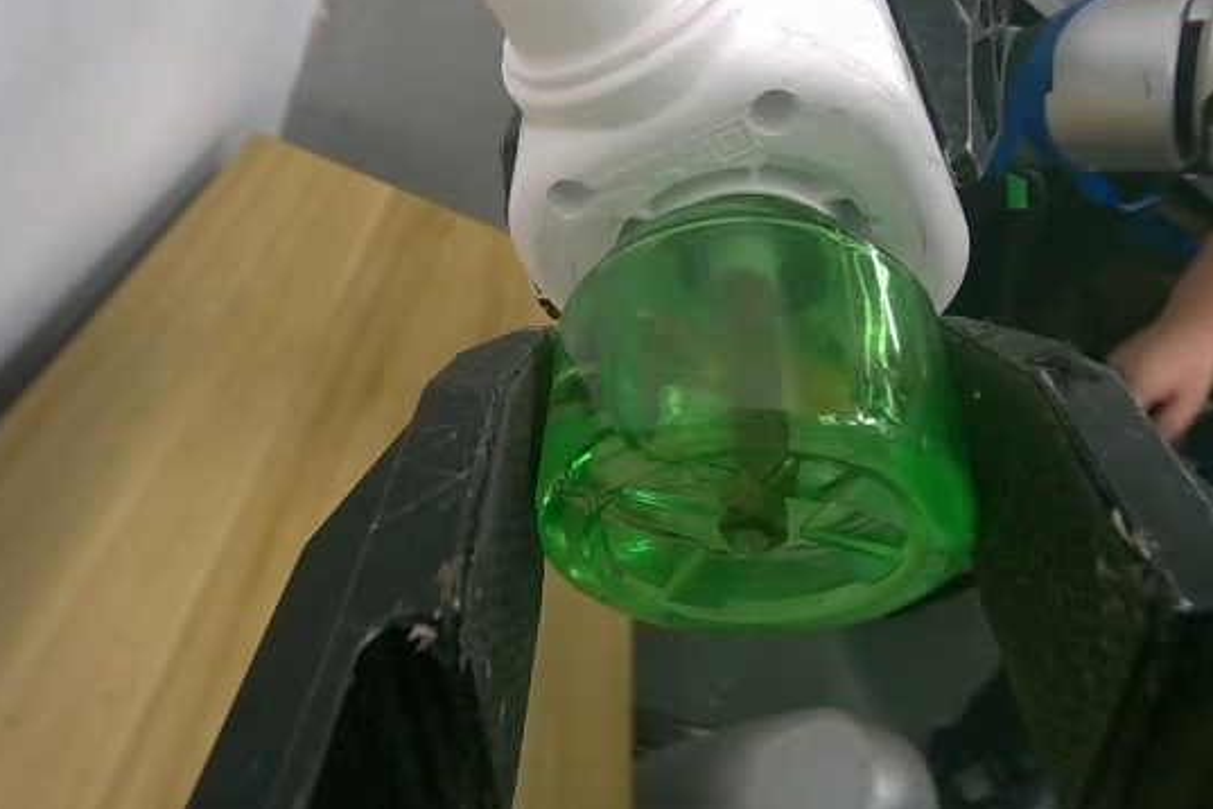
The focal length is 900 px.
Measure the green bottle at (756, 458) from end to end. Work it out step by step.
Real span ≈ 4.4 cm
Endpoints: (756, 197), (756, 629)
Apparent span = 629 − 197 = 432 px
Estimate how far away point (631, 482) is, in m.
0.08
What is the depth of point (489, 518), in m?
0.07
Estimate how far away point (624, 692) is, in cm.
35.3
